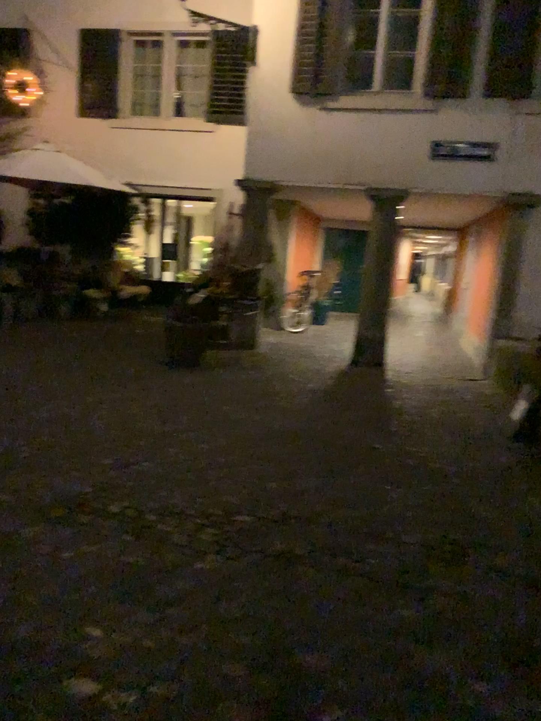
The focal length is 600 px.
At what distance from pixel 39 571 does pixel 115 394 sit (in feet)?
9.03

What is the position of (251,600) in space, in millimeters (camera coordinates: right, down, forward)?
(-72, 957, 2303)

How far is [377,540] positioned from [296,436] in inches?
63.2

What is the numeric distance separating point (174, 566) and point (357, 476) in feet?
5.43

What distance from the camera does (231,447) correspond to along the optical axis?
13.3 feet

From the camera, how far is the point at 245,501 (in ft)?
10.6

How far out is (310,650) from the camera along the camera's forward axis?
6.68ft

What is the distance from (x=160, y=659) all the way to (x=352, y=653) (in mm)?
653

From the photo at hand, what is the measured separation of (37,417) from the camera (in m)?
4.18

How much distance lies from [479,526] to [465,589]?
28.9 inches

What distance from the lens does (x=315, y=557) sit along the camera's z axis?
2.70m

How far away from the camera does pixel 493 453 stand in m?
4.58

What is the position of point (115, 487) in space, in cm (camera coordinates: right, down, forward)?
(-82, 72, 318)

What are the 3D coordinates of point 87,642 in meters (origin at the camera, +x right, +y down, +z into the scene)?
(-0.60, 0.95, 1.96)

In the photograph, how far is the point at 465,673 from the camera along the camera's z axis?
2.02 meters

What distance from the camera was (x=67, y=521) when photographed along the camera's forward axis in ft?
8.99

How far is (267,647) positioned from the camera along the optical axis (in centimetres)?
203
